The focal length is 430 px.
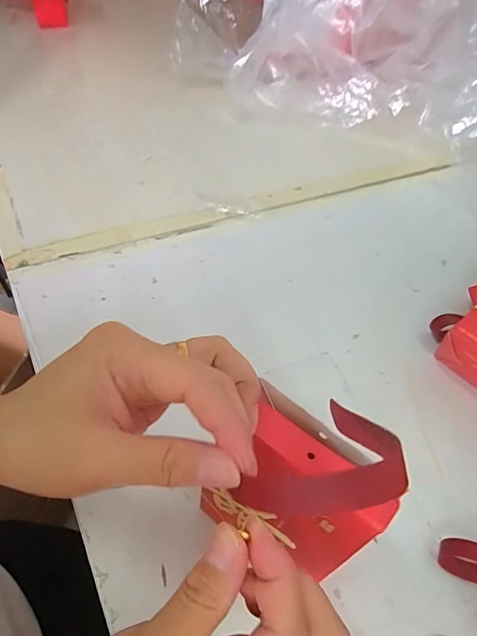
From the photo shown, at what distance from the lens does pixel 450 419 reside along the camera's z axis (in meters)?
0.344

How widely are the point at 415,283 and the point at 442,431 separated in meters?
0.163

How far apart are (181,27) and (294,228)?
34.6 centimetres

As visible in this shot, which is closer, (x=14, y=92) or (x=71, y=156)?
(x=71, y=156)

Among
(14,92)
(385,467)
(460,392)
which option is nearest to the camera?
(385,467)

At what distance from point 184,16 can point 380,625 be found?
2.321 feet

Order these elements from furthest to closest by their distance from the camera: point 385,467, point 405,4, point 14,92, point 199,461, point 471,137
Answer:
1. point 14,92
2. point 405,4
3. point 471,137
4. point 199,461
5. point 385,467

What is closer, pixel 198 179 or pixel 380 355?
pixel 380 355

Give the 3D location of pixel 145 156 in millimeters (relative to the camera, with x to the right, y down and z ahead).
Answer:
(-112, -176, 542)

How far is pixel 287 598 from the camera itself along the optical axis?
5.05 inches

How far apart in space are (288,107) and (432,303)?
0.344 metres

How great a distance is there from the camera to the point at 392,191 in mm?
548

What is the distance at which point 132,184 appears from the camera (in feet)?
1.685

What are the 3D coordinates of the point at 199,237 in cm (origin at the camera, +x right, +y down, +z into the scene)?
(-4.2, -7.3, 45.9)

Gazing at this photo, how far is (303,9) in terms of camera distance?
0.531 meters

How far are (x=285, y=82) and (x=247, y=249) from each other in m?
0.310

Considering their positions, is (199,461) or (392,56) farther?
(392,56)

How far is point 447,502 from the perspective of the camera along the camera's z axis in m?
0.297

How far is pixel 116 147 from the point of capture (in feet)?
1.823

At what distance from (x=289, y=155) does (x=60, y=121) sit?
29.0 centimetres

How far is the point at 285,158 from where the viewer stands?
0.586m

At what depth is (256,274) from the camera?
1.422 feet

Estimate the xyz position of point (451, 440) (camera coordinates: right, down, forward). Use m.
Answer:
(0.167, 0.101, 0.331)
